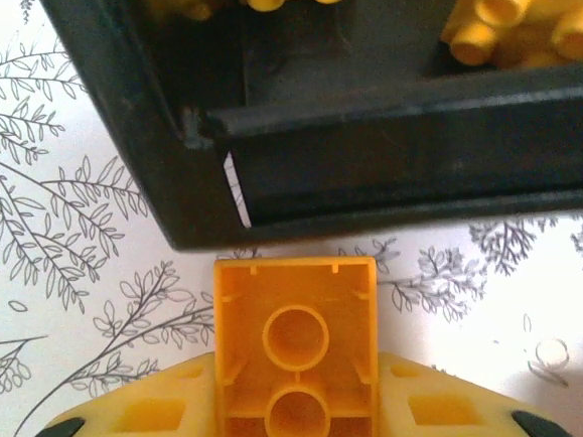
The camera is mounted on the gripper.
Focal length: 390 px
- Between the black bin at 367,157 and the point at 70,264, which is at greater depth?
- the point at 70,264
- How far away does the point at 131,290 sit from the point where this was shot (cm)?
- 10.4 cm
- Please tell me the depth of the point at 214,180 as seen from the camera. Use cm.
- 6.1 cm
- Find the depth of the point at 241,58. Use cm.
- 10.2 cm
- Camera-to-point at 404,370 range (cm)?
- 7.9 cm
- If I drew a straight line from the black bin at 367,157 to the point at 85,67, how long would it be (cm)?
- 4.0 cm
